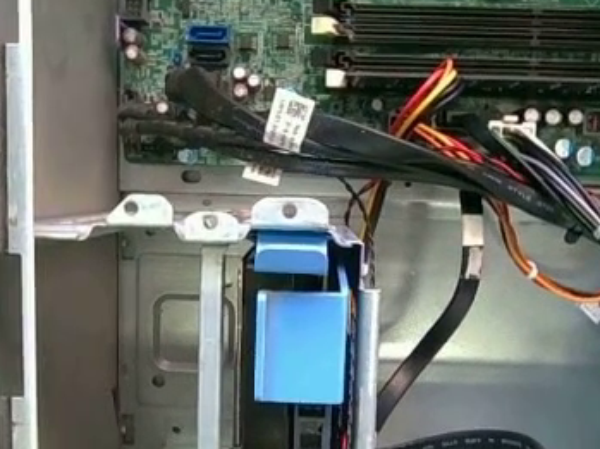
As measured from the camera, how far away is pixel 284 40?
0.29m

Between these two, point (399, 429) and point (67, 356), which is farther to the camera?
point (399, 429)

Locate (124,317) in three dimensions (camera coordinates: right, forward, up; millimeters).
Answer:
(-81, 311, -43)

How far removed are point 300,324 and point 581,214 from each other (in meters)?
0.12

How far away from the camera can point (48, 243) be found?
221mm

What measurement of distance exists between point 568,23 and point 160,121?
16.9cm

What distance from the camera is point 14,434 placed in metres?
0.15

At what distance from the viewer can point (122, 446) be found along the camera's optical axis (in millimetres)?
310

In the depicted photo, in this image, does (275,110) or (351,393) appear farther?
(275,110)

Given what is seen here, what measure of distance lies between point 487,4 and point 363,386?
7.48 inches

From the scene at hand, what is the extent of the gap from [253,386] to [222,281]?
0.086ft

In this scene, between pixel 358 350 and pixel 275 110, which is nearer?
pixel 358 350

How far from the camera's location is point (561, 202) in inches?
9.36

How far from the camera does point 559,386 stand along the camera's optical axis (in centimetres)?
31.8

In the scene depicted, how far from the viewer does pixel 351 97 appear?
29.0cm

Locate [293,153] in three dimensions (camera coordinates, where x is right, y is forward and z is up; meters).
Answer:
(-0.002, 0.231, 0.023)

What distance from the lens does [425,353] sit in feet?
0.89

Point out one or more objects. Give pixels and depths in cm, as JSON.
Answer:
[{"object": "disk", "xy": [300, 343], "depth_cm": 15.7}]
